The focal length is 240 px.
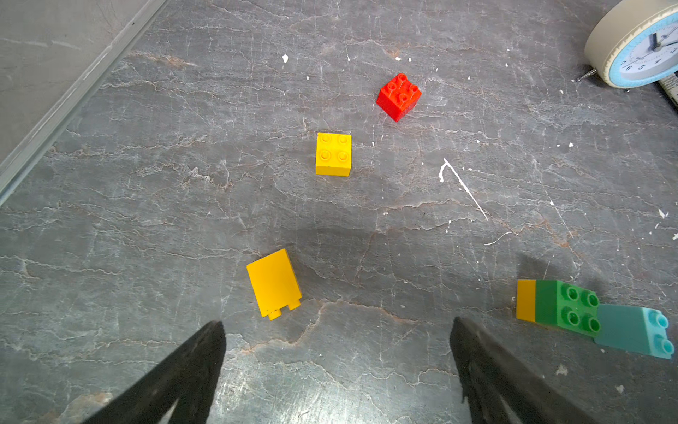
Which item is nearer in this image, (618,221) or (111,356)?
(111,356)

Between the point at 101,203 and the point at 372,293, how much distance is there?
0.791 ft

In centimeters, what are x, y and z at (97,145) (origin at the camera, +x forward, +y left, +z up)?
(21.5, 21.9, 4.9)

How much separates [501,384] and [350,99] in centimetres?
24.3

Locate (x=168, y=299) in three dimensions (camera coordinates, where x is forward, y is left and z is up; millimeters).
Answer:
(186, 133, -71)

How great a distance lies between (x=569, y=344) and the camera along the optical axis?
0.206m

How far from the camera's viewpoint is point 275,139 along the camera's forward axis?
0.767 ft

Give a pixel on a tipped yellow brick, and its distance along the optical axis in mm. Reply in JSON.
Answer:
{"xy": [272, 285], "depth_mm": 181}

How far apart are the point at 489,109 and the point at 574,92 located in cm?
12.2

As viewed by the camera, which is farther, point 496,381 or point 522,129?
point 522,129

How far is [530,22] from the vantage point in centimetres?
31.7

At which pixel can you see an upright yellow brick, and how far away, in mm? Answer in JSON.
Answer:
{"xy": [332, 154], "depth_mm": 213}

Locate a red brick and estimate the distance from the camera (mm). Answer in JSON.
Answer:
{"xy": [399, 96], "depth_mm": 235}

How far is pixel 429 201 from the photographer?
0.756 ft

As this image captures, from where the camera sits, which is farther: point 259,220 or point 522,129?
point 522,129

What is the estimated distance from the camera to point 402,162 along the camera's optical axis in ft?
0.786

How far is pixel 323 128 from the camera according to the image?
0.793 ft

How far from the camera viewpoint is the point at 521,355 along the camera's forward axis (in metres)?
0.200

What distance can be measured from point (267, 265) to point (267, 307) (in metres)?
0.029

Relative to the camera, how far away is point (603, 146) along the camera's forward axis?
271mm
